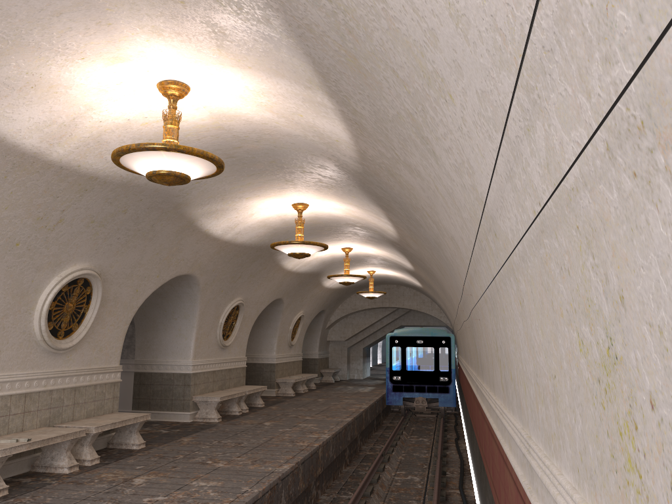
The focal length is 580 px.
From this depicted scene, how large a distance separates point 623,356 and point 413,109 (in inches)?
82.8

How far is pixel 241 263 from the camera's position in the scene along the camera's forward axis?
12.4m

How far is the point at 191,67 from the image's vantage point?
507cm

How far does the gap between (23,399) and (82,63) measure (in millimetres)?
4515

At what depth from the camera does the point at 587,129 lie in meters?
0.97

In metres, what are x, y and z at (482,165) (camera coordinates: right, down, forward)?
(0.54, -0.32, 2.14)

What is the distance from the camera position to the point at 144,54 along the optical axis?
4872mm

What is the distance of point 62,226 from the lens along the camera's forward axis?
23.2ft

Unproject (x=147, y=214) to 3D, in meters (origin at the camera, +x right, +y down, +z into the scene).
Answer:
(-2.68, -0.54, 8.26)

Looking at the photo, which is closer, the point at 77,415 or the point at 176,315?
the point at 77,415

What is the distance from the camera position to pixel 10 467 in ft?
23.0

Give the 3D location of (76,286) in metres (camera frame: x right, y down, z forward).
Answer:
(-3.73, 0.49, 8.36)

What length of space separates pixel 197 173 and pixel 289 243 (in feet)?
14.2

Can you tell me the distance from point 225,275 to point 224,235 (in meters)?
1.78

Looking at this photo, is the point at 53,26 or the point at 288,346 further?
the point at 288,346

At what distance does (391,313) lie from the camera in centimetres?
2529

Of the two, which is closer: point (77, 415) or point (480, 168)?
point (480, 168)

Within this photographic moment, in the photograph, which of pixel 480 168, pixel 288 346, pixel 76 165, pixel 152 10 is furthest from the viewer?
pixel 288 346

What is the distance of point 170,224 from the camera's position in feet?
29.4

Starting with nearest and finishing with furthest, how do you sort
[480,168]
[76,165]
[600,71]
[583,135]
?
1. [600,71]
2. [583,135]
3. [480,168]
4. [76,165]

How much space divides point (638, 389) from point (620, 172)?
396 mm

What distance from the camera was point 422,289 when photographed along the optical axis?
68.3 feet

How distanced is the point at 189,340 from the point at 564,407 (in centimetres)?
1110
